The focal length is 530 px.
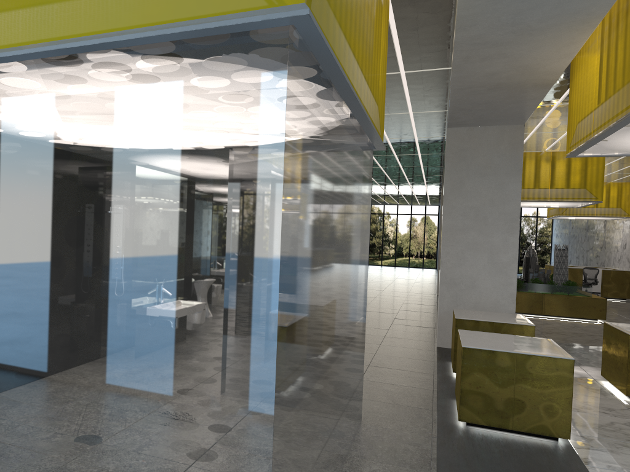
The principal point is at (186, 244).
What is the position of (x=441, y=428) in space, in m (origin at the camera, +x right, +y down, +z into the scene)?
(3.51, 2.56, 7.27)

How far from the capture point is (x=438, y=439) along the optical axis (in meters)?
6.86

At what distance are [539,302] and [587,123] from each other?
13523 mm

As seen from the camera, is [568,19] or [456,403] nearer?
[568,19]

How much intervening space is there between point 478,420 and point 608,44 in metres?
5.35

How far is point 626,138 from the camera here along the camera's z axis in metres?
7.43

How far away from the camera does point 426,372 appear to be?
10362 mm

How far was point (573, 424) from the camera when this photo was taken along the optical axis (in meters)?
7.63

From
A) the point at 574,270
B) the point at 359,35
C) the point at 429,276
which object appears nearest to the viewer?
the point at 359,35

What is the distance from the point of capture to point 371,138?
21.7 feet

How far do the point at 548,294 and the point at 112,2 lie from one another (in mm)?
20555

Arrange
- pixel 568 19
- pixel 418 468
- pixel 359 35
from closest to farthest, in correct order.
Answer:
1. pixel 359 35
2. pixel 418 468
3. pixel 568 19

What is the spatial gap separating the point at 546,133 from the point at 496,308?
262 inches

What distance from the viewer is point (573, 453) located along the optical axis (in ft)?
21.6

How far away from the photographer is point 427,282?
32.8 metres

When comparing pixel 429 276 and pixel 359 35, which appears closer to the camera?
pixel 359 35

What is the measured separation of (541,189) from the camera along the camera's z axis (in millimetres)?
18564

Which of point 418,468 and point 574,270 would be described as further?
point 574,270

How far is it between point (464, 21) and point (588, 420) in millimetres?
6122

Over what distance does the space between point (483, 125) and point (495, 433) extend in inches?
315

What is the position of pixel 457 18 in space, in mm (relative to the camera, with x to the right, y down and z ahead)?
(3356, -2794, 6506)

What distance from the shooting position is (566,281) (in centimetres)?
2049

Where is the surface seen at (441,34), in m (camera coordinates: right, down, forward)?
(4.07, -3.35, 8.39)
